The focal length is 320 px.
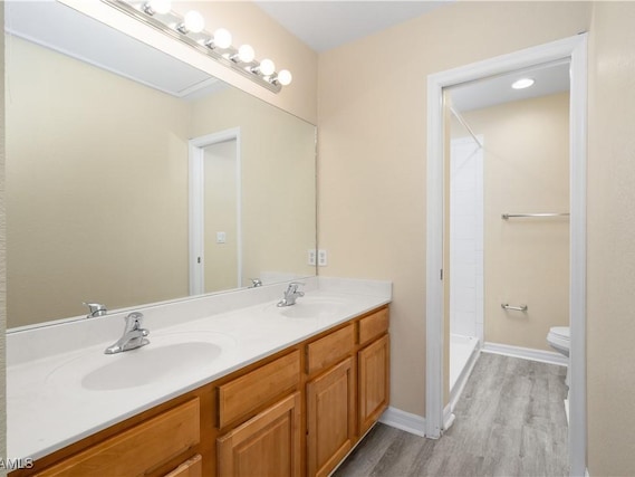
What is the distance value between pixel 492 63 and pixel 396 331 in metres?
1.59

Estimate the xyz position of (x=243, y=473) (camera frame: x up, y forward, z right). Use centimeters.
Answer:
(-74, 100, -23)

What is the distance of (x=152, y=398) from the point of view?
2.48 ft

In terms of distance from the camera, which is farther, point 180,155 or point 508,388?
point 508,388

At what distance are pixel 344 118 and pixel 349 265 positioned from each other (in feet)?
3.30

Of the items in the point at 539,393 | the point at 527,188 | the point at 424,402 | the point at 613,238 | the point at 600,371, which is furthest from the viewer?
the point at 527,188

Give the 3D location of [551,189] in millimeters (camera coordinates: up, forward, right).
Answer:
(451, 2953, 2150)

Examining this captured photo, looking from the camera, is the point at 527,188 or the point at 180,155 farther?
the point at 527,188

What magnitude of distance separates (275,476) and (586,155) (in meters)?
1.86

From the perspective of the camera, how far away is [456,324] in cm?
343

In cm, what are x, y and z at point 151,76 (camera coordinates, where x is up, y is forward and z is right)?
(71, 138, -73)

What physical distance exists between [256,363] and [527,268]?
2.98 metres

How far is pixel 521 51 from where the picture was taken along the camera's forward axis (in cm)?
163

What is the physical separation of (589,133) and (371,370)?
1.54 metres

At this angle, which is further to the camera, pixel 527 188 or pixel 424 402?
pixel 527 188

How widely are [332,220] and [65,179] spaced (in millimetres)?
1521

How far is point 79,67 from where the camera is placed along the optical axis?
115 cm

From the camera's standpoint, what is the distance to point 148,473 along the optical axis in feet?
2.50

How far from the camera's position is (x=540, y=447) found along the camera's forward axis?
177cm

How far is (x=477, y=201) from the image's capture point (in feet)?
10.9

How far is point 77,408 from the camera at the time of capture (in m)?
0.71

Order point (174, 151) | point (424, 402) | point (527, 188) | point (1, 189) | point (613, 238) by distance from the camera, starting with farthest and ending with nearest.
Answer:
point (527, 188) → point (424, 402) → point (174, 151) → point (613, 238) → point (1, 189)

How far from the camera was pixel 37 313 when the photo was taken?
104 cm
